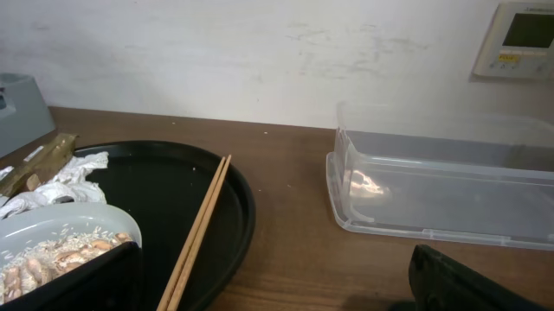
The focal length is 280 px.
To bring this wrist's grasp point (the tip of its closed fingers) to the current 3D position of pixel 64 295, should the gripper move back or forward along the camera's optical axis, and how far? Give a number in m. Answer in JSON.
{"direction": "back", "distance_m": 0.033}

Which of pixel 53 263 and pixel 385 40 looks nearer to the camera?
pixel 53 263

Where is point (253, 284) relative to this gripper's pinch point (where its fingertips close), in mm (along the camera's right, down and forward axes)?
(-21, 94, 181)

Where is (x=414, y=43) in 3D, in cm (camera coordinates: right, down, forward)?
(25.9, -20.6, 51.8)

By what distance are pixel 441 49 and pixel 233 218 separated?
485 millimetres

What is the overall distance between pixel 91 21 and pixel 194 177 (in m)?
0.408

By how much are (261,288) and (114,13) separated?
0.573m

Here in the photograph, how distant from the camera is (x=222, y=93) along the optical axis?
0.604m

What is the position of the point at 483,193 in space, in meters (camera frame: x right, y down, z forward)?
(0.228, 0.042, 0.303)

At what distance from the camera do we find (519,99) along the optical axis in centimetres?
54.8

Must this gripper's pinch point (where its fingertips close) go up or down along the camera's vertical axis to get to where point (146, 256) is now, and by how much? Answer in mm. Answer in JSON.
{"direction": "down", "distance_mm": 74}

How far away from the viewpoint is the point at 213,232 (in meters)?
0.330

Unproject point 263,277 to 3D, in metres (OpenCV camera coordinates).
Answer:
(-0.011, 0.125, 0.284)

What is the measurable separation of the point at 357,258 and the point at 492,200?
0.165 m

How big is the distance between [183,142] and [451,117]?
466mm

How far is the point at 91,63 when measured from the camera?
59.8 cm

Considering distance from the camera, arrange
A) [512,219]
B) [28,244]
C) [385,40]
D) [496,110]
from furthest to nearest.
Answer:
[496,110] > [385,40] > [512,219] > [28,244]

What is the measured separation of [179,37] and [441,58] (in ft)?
1.659

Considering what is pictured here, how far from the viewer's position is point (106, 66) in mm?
598

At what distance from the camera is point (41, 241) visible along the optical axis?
11.74 inches

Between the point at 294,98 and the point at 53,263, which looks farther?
the point at 294,98

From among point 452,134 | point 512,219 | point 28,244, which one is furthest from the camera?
point 452,134

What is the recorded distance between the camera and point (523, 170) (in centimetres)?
28.5

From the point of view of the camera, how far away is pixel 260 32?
0.536 metres

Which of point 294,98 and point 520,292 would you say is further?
point 294,98

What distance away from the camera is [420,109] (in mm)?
579

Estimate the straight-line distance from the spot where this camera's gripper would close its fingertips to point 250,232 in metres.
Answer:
0.223
